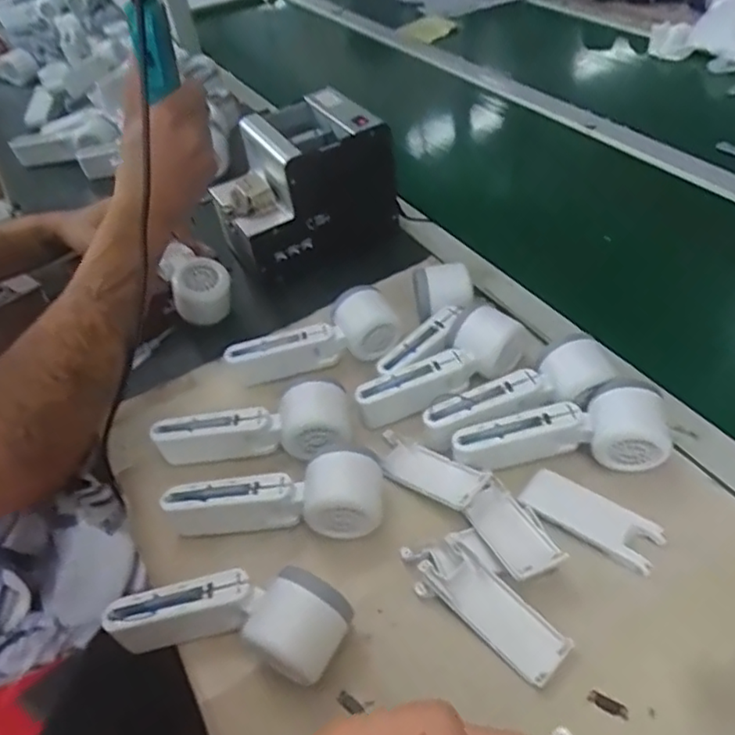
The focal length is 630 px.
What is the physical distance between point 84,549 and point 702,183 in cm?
90.6

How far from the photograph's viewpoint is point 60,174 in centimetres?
97.9

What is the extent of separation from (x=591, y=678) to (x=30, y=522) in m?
0.56

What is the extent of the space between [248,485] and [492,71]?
166.9cm

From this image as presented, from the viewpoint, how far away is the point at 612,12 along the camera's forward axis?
4.129ft

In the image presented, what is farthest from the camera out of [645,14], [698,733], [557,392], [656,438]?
[645,14]

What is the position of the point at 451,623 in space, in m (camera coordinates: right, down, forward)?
(0.058, 0.176, 0.430)

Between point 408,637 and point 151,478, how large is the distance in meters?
0.26

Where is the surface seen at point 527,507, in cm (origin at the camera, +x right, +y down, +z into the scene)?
(12.2, 10.7, 47.9)

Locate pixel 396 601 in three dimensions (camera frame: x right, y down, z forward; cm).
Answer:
(2.0, 16.7, 44.7)

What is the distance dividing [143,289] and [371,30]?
3.370ft

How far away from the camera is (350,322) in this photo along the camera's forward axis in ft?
1.99

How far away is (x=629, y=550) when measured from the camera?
1.474 feet

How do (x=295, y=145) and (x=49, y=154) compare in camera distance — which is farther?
(x=49, y=154)

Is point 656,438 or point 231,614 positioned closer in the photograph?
point 231,614

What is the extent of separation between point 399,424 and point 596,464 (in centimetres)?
16.7

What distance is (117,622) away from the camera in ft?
1.36

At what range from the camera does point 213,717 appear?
412 millimetres

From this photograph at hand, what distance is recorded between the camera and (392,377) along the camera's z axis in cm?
55.3

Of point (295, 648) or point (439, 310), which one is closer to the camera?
point (295, 648)

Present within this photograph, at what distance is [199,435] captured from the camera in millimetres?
524

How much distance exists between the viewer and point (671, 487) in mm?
488

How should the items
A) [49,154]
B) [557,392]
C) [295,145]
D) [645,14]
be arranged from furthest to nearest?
1. [645,14]
2. [49,154]
3. [295,145]
4. [557,392]
